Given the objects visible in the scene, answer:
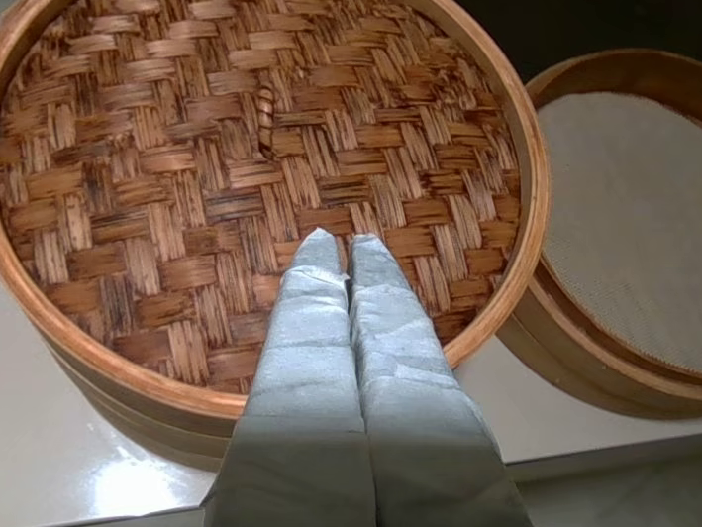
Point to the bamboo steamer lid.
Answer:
(247,146)

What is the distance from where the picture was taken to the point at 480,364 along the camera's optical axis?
43.8 centimetres

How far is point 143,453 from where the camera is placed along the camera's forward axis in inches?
14.37

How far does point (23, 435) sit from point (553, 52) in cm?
47.5

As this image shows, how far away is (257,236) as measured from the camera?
265 millimetres

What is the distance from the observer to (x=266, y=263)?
0.260 metres

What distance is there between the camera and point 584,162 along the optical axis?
1.614 ft

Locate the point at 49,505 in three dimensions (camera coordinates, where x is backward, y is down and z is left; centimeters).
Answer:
(-34.3, 13.7, 17.0)

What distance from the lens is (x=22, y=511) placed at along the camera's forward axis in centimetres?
33.9

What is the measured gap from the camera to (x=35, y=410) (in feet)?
1.184

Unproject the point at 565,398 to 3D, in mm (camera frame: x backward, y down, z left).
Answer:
(-445, 91, -143)

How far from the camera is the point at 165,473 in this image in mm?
364
